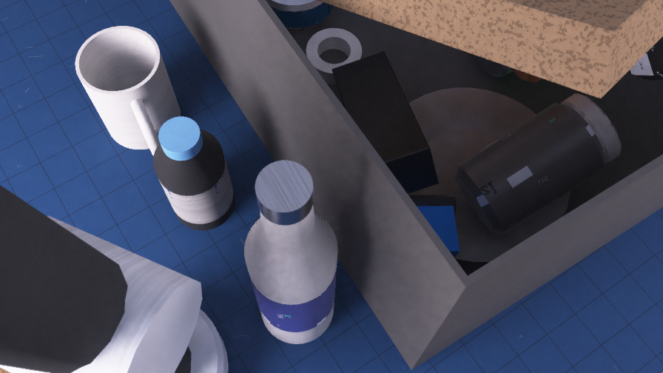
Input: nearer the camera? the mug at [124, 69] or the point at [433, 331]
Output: the point at [433, 331]
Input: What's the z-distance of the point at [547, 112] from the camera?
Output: 21.2 in
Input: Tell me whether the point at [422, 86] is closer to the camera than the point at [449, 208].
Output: no
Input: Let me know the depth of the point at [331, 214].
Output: 20.2 in
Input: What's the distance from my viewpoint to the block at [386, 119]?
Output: 21.0 in
